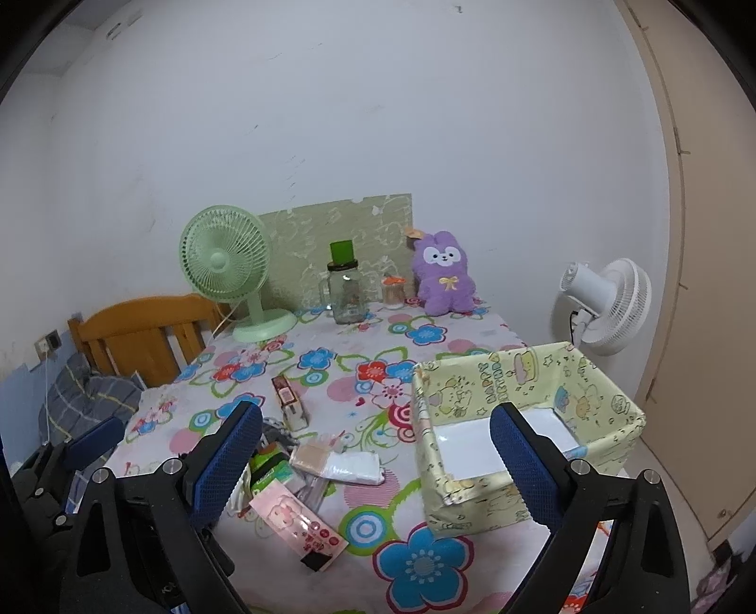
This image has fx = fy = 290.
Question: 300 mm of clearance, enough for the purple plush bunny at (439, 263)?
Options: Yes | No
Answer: Yes

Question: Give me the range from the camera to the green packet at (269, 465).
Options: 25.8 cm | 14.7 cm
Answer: 25.8 cm

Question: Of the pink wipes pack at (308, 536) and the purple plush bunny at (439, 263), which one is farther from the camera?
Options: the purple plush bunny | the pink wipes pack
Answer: the purple plush bunny

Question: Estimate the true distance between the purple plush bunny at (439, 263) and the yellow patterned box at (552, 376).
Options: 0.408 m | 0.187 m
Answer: 0.408 m

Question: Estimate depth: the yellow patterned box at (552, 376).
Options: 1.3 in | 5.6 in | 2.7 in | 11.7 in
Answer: 11.7 in

